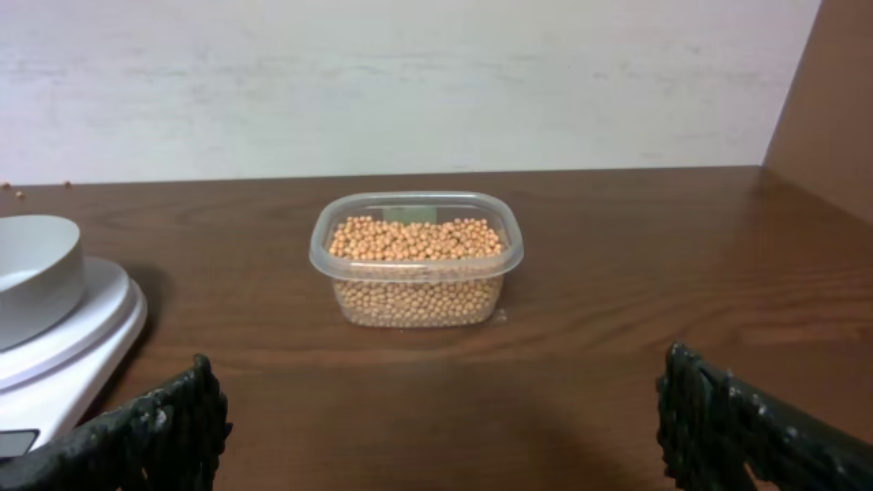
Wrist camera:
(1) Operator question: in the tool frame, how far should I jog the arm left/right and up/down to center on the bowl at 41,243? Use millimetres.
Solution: left: 295, down: 66
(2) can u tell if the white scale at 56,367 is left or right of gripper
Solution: left
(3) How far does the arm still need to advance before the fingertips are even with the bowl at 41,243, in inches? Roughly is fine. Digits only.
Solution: 9
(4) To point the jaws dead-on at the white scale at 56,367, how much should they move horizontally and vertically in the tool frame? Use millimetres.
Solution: left: 245, down: 121
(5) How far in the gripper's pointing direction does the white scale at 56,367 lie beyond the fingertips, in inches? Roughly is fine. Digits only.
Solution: 6
